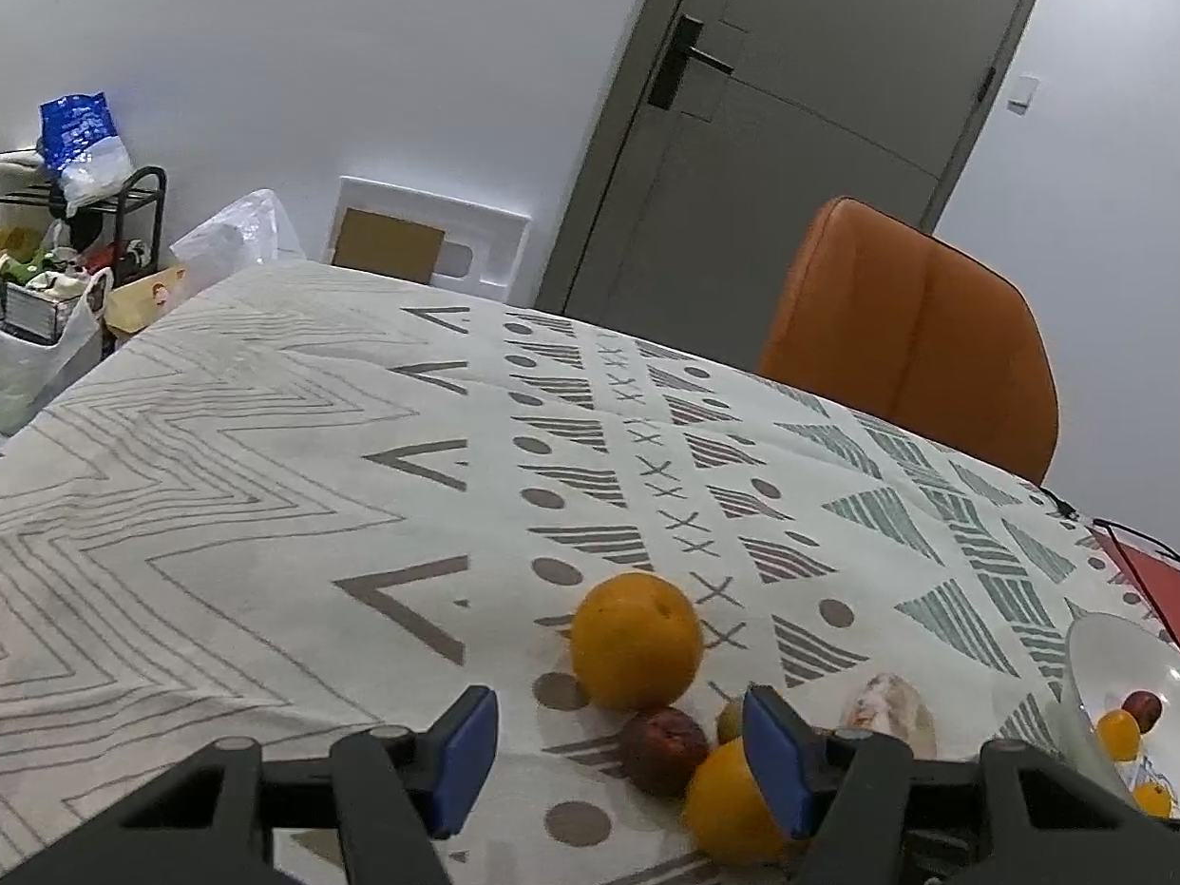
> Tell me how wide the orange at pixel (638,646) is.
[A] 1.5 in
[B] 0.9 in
[A]
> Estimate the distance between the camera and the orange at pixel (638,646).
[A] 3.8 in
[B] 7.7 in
[B]
